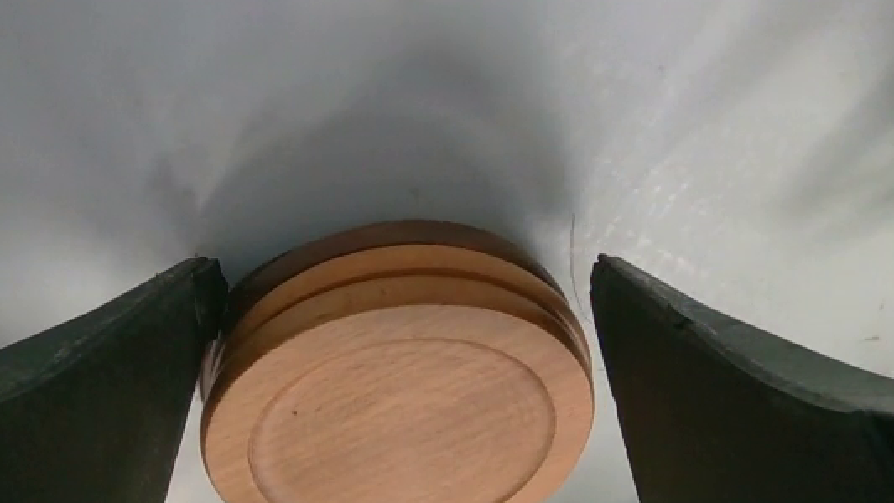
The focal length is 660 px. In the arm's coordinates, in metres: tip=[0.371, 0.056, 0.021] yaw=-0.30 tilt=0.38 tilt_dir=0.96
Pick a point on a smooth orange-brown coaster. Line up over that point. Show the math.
Smooth orange-brown coaster: at (400, 394)
Where the gripper would land: (400, 272)
Offset right in the image ≈ -0.003 m
Offset up in the image ≈ -0.017 m
Image right, in the arm's axes = (cos(yaw), sin(yaw)) = (cos(-0.30), sin(-0.30)) = (0.955, -0.296)
Image up, in the arm's axes = (-sin(yaw), cos(yaw)) = (0.296, 0.955)
Move = offset right × image right + offset up × image up = -0.003 × (0.955, -0.296) + (-0.017) × (0.296, 0.955) = (-0.008, -0.015) m
Goal = tip + move = (0.371, 0.056) + (-0.008, -0.015) = (0.363, 0.041) m
Length of the move = √((-0.008)² + (-0.015)²) = 0.017 m
Lined up already (within 0.02 m)? 0.017 < 0.02, so yes
